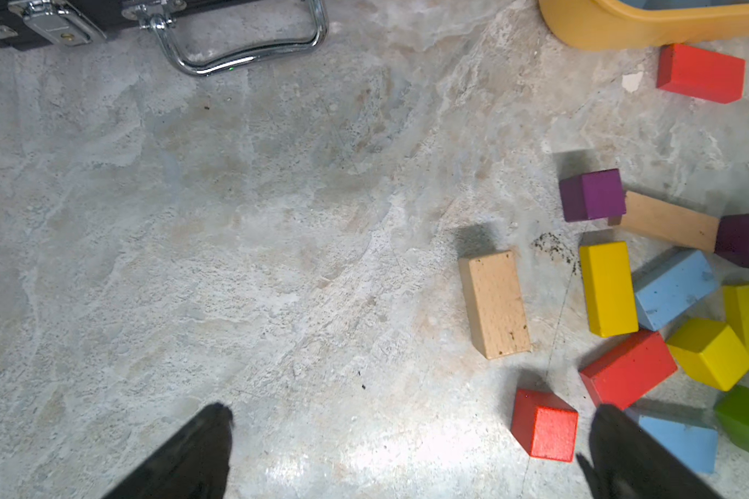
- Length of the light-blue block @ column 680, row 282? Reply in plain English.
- Roughly 6.4 centimeters at its longest.
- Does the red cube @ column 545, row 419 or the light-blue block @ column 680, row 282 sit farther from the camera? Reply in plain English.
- I think the light-blue block.
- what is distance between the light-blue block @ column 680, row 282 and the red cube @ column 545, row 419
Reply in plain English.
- Roughly 13.6 centimeters.
